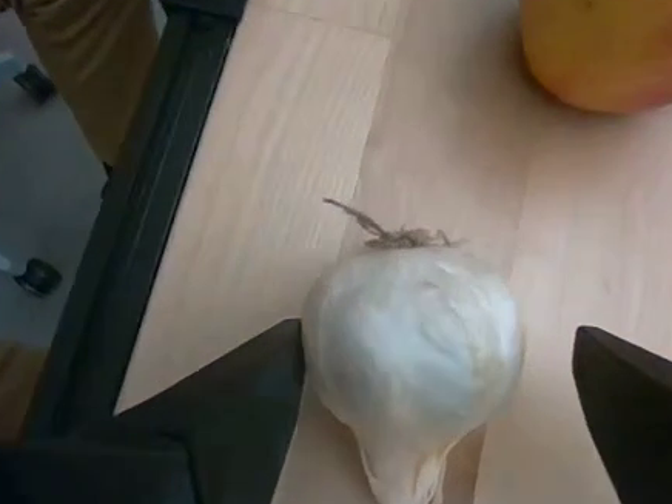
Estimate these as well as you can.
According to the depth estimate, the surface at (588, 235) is 13.6 cm from the camera.
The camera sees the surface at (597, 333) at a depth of 9.5 cm.
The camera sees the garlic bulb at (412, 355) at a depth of 8.9 cm.
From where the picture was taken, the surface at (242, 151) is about 14.5 cm away.
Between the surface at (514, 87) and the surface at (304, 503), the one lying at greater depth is the surface at (514, 87).
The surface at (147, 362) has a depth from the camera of 13.4 cm.
